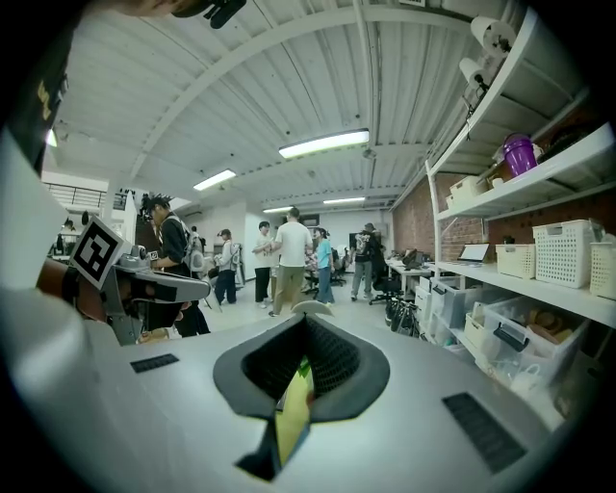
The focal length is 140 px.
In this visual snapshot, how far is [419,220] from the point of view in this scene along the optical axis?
2705 millimetres

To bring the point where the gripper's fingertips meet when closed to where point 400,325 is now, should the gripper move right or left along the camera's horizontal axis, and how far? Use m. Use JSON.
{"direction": "right", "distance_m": 1.113}

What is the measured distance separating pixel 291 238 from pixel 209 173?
2643 millimetres

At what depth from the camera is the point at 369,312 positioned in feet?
7.647

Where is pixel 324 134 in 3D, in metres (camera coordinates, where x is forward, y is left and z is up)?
(1.924, -0.267, 1.696)

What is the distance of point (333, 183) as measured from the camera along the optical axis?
3780 millimetres

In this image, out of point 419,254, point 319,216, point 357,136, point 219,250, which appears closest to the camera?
point 357,136

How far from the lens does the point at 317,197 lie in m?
4.534

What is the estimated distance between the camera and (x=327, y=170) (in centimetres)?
308.9

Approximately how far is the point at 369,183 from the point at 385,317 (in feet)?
10.720

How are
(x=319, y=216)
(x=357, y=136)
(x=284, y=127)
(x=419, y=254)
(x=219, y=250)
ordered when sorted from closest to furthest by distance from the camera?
(x=357, y=136)
(x=284, y=127)
(x=419, y=254)
(x=219, y=250)
(x=319, y=216)

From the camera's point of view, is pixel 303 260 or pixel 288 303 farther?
pixel 288 303

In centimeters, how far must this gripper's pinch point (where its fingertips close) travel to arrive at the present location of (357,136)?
202.4

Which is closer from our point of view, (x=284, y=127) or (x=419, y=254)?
(x=284, y=127)

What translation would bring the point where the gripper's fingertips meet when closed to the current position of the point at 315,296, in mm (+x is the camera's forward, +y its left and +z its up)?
(3140, -184, -1143)

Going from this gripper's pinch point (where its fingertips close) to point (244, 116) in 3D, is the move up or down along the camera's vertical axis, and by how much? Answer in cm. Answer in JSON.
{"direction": "up", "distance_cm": 175.3}

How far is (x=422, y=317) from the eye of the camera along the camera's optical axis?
1435 mm

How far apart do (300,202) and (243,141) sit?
2.884m

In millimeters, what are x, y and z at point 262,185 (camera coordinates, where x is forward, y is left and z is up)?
(3757, 1247, 1626)

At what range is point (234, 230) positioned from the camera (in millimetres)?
4598

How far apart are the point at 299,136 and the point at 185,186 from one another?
336.1cm

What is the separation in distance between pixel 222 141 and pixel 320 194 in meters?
3.184

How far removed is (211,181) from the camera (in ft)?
8.033

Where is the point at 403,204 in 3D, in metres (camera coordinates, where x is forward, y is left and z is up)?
(3.654, -2.755, 1.138)

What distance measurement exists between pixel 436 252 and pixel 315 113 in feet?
6.994

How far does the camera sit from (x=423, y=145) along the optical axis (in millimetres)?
1822

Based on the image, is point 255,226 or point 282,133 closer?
point 282,133
